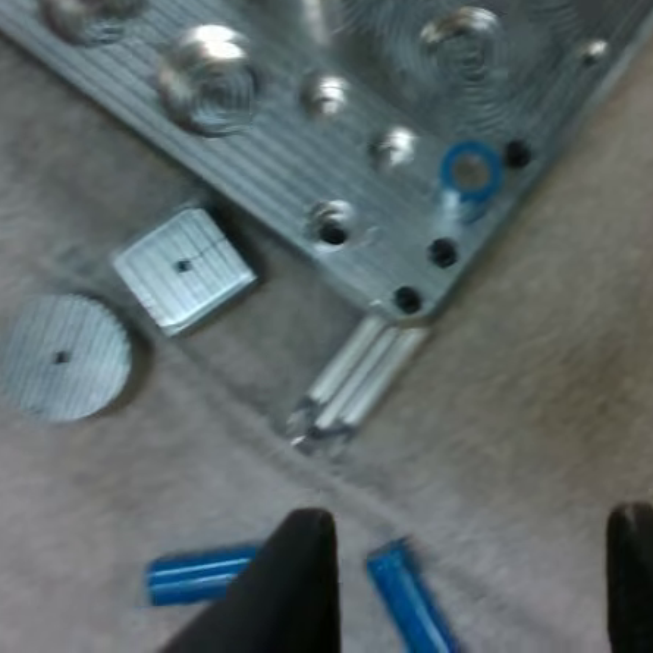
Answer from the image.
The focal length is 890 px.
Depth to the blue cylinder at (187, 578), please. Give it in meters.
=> 0.355 m.
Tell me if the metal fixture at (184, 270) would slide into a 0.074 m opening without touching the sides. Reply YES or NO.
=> YES.
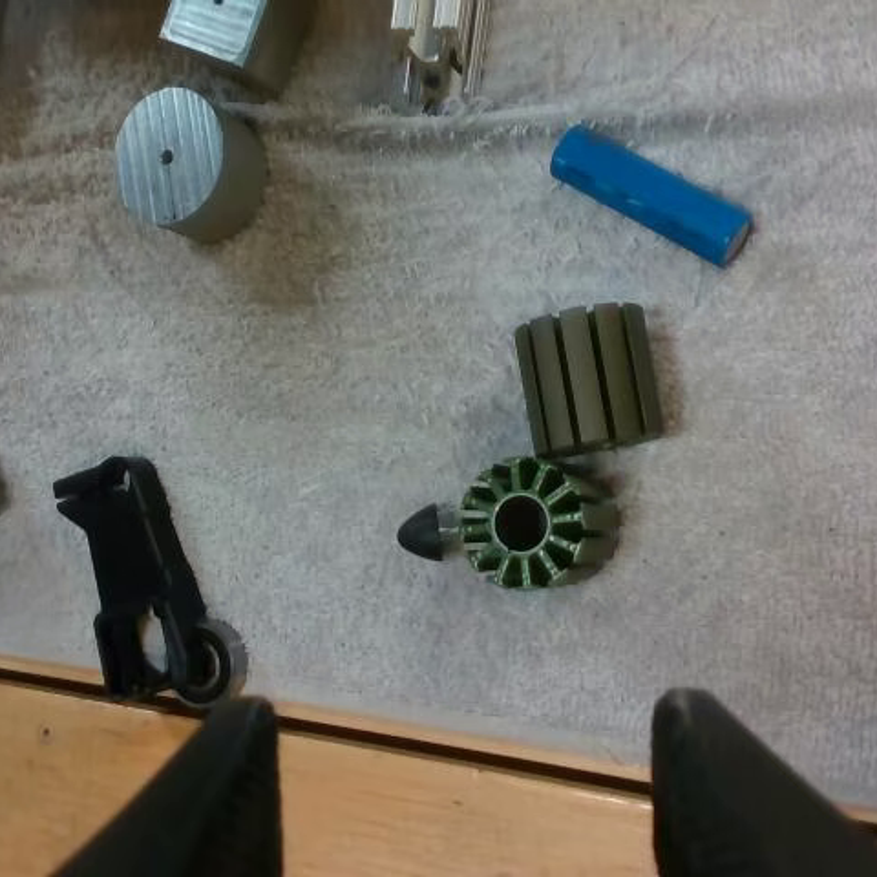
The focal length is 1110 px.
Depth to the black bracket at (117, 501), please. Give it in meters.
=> 0.426 m.
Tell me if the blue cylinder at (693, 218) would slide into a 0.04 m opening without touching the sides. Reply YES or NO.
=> YES.
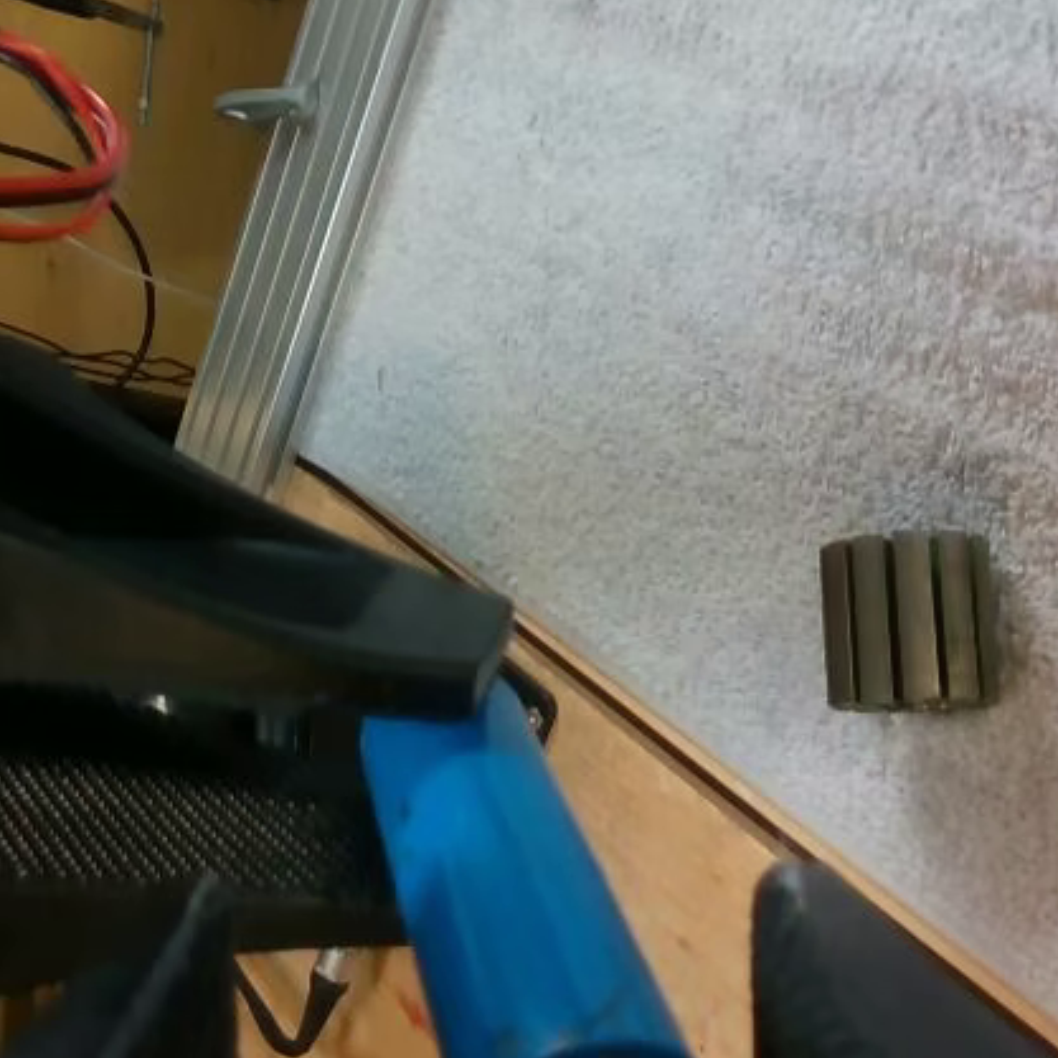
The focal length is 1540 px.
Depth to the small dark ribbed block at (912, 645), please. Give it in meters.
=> 0.366 m.
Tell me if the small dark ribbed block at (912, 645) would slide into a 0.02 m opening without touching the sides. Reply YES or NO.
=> NO.
